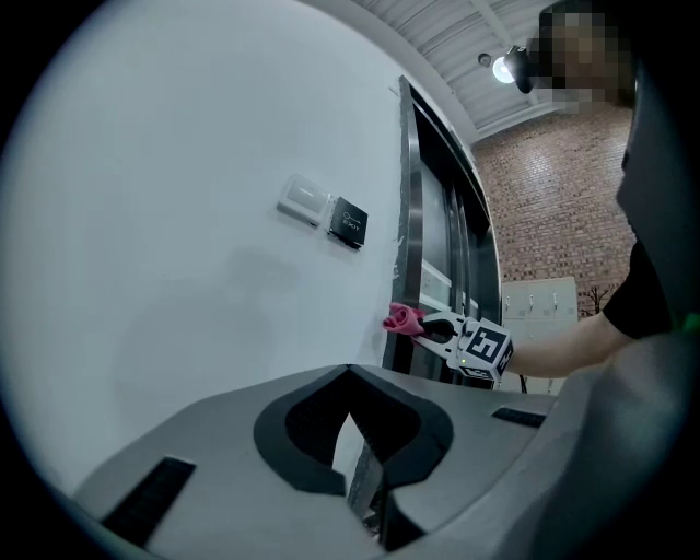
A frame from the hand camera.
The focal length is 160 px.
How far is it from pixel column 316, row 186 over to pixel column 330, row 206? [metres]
0.048 metres
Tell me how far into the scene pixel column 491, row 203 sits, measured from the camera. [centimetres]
240.1 centimetres
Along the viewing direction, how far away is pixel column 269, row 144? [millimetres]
254 millimetres
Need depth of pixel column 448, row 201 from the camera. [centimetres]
131.4 centimetres
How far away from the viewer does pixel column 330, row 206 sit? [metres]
0.320 metres
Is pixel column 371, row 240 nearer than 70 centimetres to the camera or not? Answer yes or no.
yes
